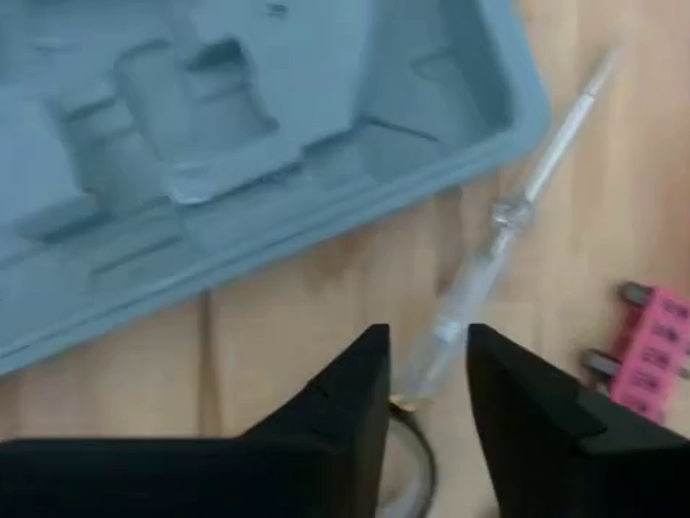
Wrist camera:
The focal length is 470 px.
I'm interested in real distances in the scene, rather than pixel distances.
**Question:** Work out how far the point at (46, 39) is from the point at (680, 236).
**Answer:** Roughly 19.8 cm

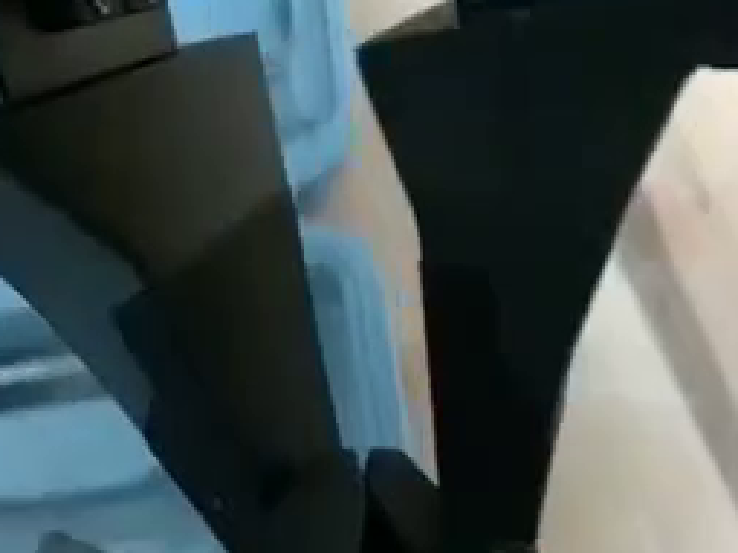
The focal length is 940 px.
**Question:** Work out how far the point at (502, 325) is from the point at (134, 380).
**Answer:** Roughly 3.5 cm

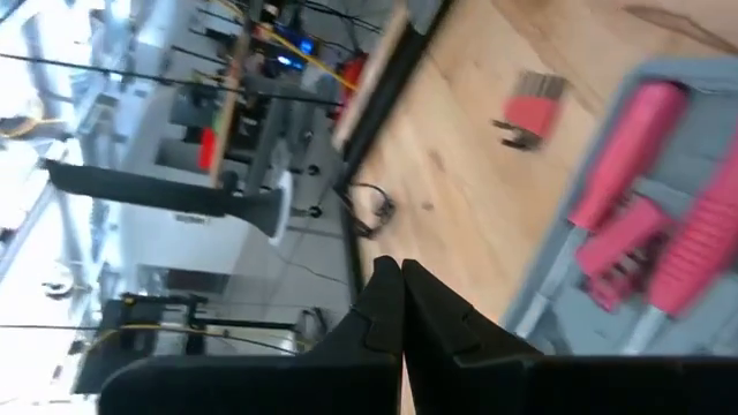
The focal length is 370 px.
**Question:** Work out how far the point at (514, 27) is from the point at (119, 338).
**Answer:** Roughly 284.5 cm

